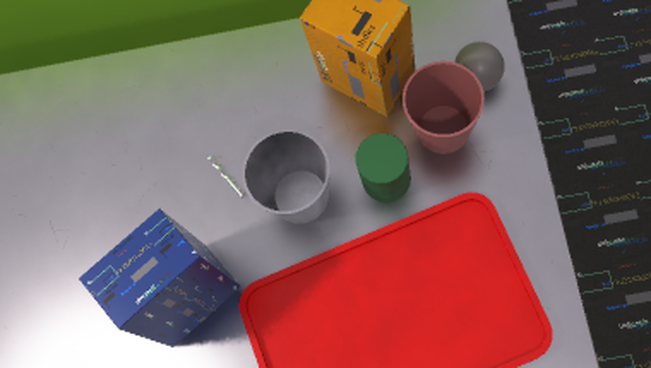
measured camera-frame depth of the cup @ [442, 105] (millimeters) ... 1007
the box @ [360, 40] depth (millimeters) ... 862
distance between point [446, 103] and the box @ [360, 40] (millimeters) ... 181
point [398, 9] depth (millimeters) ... 866
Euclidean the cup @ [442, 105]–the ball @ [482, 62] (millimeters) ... 74
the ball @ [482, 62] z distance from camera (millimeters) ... 961
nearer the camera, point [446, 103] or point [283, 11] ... point [446, 103]
